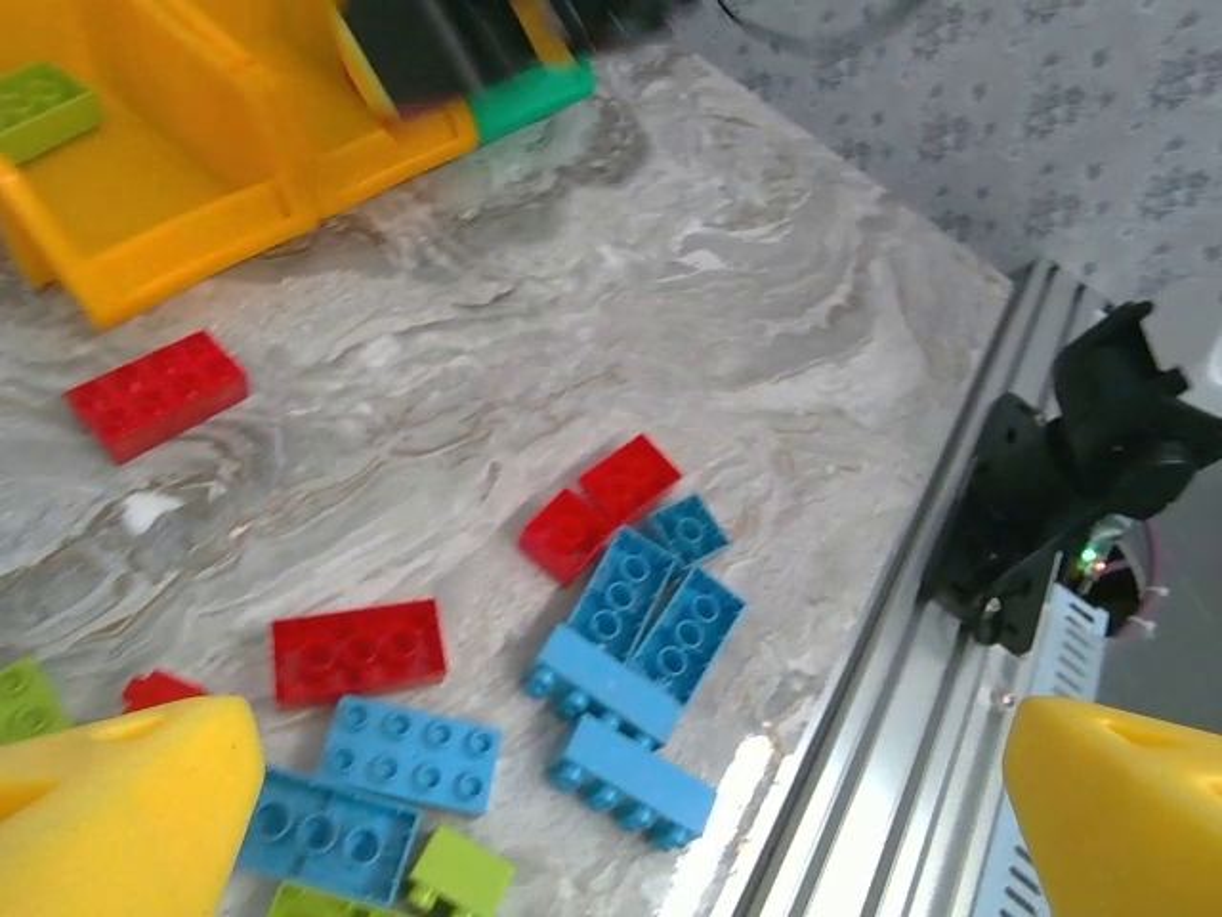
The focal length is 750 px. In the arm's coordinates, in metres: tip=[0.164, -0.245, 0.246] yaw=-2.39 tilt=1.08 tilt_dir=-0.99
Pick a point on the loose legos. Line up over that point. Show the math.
Loose legos: at (640, 640)
Where the gripper would land: (448, 884)
Gap right in the picture: about 0.074 m
Gap up in the picture: about 0.101 m
Picture right, in the arm's axes = (cos(yaw), sin(yaw)) = (cos(-2.39), sin(-2.39)) = (-0.731, -0.683)
Picture up, in the arm's axes = (-sin(yaw), cos(yaw)) = (0.683, -0.731)
Move = gap right * picture right + gap up * picture up = 0.074 * (-0.731, -0.683) + 0.101 * (0.683, -0.731) = (0.015, -0.124) m
Target = tip + move = (0.164, -0.245) + (0.015, -0.124) = (0.179, -0.369) m
Length of the move = sqrt(0.015^2 + (-0.124)^2) = 0.125 m
Already lined up (within 0.02 m)? 0.125 >= 0.02, so no
